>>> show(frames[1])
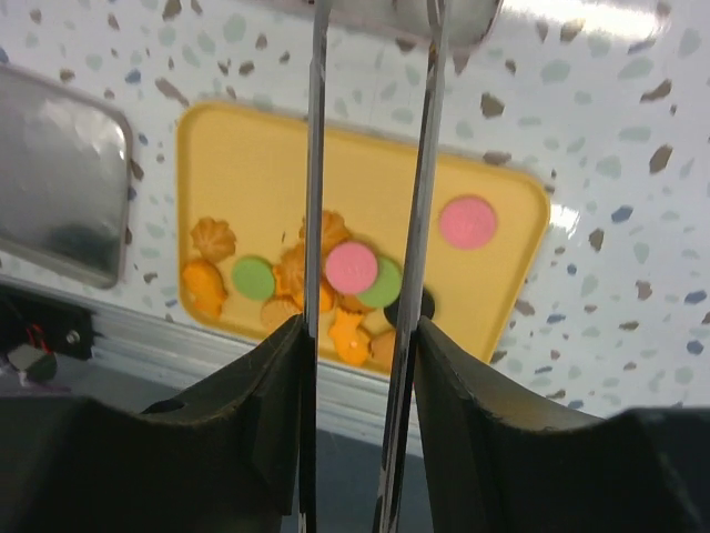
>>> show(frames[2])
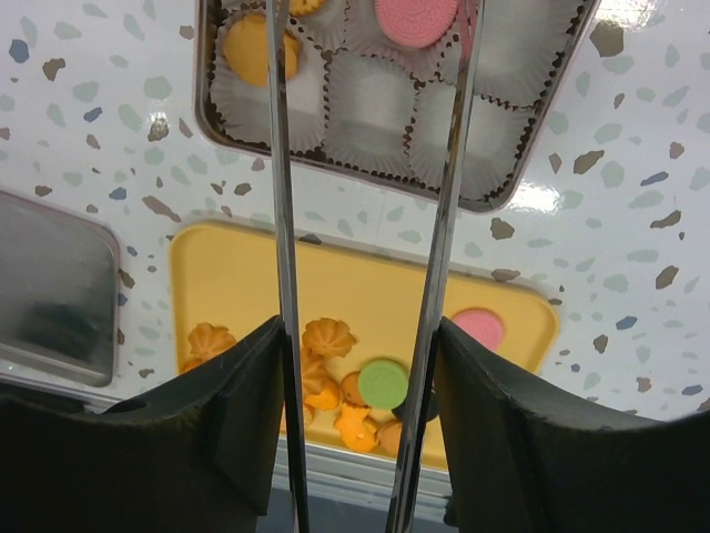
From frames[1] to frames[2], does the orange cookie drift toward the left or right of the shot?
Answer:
right
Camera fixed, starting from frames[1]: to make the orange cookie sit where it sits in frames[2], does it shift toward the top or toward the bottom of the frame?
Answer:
toward the bottom
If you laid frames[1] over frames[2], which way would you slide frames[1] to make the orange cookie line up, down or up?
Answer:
down
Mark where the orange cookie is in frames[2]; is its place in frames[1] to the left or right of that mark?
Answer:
left
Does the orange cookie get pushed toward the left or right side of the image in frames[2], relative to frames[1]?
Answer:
right
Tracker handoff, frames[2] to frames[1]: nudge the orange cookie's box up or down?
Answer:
up
